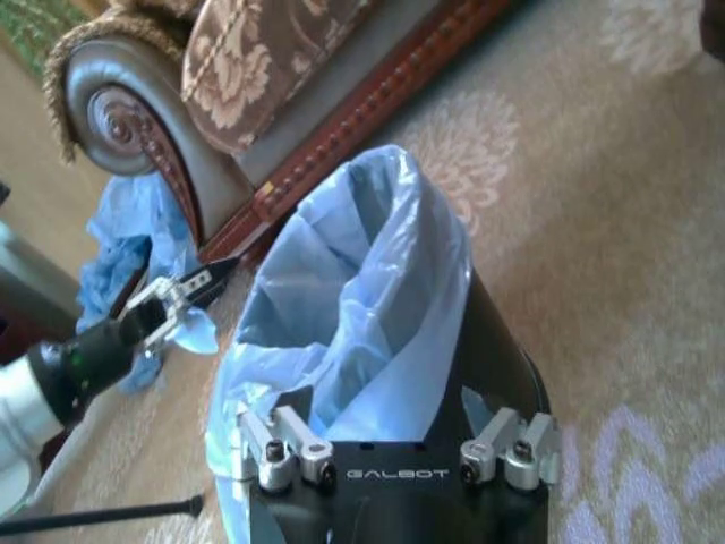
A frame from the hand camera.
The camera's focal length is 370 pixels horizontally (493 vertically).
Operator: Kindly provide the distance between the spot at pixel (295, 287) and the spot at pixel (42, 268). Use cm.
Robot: 235.3 cm
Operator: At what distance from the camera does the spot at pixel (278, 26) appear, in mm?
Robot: 732 mm
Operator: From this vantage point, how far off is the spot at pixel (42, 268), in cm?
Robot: 201.3 cm
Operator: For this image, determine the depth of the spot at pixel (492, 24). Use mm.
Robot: 942 mm
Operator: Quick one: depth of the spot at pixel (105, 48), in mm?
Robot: 835 mm
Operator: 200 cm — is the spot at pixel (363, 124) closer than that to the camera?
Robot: Yes
